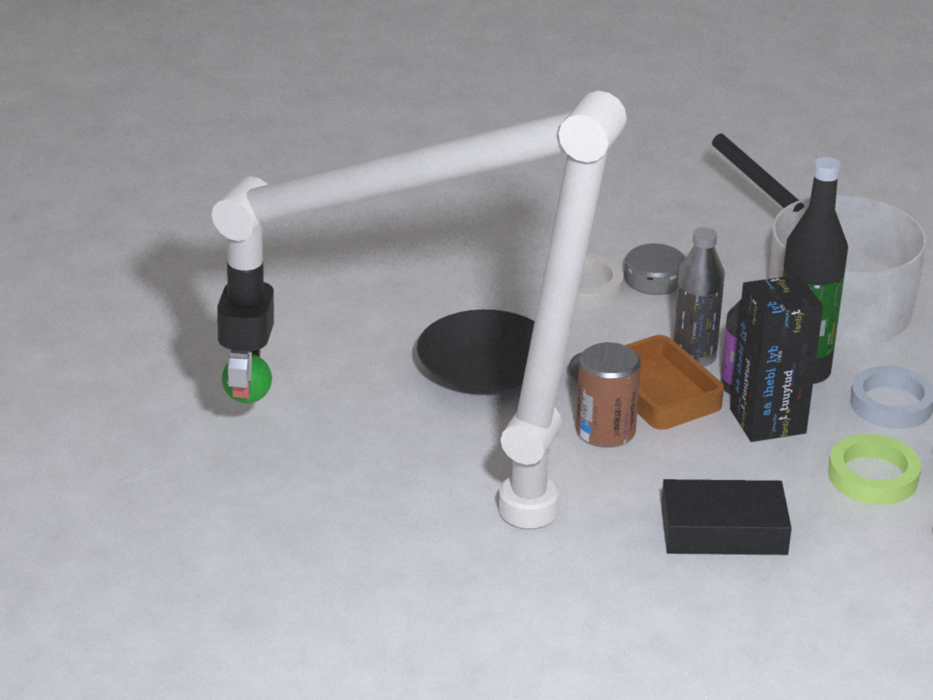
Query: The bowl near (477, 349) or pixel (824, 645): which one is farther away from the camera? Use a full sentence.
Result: Of the bowl near (477, 349) and pixel (824, 645), the more distant from the viewpoint is the bowl near (477, 349).
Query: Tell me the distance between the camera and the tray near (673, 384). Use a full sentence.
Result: The distance from the camera to the tray near (673, 384) is 2.55 metres.
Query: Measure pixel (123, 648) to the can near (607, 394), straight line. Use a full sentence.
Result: The can near (607, 394) lies at a distance from pixel (123, 648) of about 0.65 metres.
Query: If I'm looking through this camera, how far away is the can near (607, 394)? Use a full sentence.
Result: In this image, the depth of the can near (607, 394) is roughly 2.40 metres.
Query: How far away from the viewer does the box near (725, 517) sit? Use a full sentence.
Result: The camera sees the box near (725, 517) at a depth of 2.28 metres.
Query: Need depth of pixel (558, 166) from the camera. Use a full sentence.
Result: Looking through the camera, pixel (558, 166) is about 3.03 metres away.
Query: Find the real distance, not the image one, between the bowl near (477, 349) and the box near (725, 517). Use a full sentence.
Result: The 3D distance between the bowl near (477, 349) and the box near (725, 517) comes to 0.48 metres.
